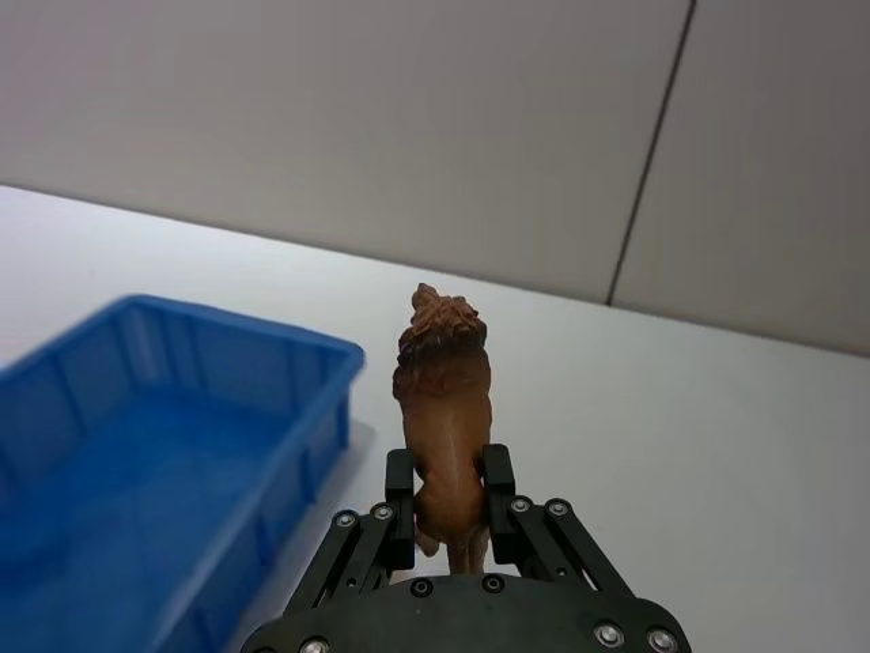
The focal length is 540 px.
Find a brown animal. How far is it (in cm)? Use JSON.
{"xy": [442, 373], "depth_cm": 16.5}
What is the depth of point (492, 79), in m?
0.475
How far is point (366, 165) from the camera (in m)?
0.550
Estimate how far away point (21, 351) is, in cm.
42.8
